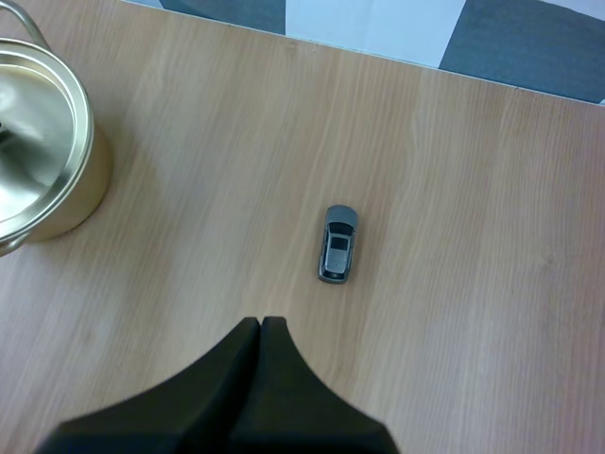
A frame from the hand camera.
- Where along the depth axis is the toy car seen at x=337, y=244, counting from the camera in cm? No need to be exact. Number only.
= 30
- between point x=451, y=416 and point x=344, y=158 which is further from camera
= point x=344, y=158
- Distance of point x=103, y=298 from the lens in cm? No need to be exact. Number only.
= 32
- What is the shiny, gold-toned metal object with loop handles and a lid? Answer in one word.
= Pot
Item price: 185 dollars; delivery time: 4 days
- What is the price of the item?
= The item's price is 185 dollars.
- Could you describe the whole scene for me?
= A small grey toy car sits on a light wood-grain surface, seen from above. A shiny gold-toned pot with a lid is partly visible at the left, and blue-grey and white patches show beyond the surface's far edge. The dark gripper reaches in from the bottom.
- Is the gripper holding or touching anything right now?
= No, nothing
